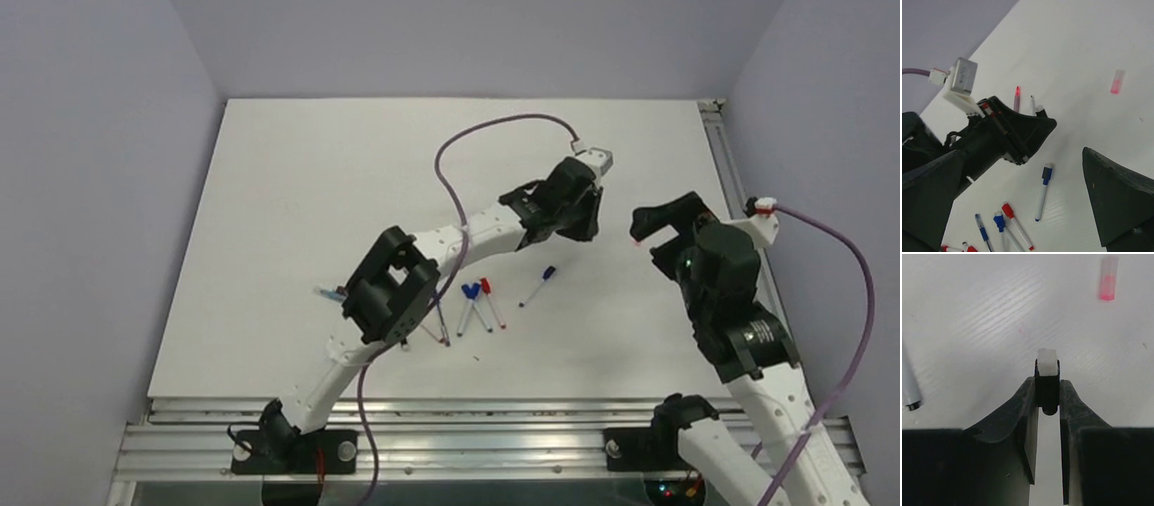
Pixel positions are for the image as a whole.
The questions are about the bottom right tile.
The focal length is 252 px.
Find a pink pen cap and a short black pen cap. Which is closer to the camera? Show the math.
Pink pen cap: pixel (1108, 286), depth ~ 22.6 cm
Short black pen cap: pixel (1047, 372), depth ~ 11.9 cm
Compare the depths: 11.9 < 22.6
Closer: short black pen cap
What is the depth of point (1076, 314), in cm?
22.2
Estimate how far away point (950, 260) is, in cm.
18.6
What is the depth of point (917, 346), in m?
0.179
